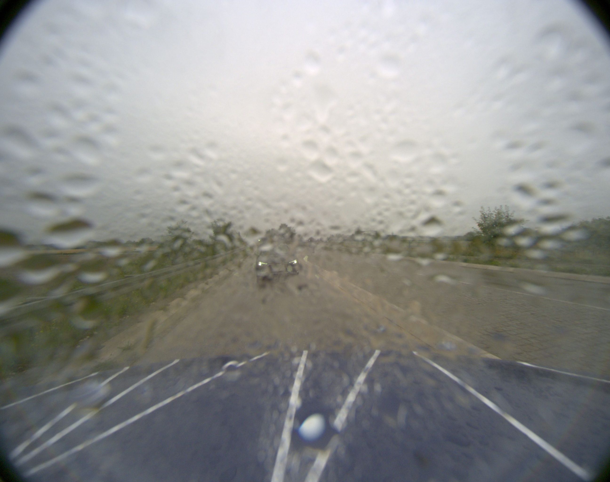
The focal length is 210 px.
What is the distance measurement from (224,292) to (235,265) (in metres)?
7.41

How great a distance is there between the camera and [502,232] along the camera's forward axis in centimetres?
1610

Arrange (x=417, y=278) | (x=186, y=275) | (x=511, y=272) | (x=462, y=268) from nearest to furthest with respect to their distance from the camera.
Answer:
1. (x=417, y=278)
2. (x=186, y=275)
3. (x=511, y=272)
4. (x=462, y=268)

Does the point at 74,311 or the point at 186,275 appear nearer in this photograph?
the point at 74,311

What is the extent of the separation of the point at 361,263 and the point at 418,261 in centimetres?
380

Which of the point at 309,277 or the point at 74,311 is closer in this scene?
the point at 74,311

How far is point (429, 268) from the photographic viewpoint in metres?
14.2

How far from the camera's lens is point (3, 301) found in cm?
621

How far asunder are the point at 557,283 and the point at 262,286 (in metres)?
10.8

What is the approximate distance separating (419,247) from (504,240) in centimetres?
686

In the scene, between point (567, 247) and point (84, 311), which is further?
point (567, 247)

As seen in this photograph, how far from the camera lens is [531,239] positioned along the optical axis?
14825mm

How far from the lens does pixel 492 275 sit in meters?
10.7

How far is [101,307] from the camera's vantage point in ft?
12.2

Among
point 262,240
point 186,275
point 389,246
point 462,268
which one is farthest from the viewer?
point 262,240

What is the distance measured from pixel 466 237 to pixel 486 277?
7.02m

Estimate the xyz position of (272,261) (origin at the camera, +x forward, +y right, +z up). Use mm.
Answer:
(8320, -1294, -699)

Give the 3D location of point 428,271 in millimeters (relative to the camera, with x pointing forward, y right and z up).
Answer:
(14334, 8215, -1901)

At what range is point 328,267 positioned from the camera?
11.2 meters

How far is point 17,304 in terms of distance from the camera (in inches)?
261

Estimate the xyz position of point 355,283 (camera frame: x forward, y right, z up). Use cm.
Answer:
(705, 162, -133)

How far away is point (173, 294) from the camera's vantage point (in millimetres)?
6369

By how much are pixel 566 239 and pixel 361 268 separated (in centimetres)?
1573
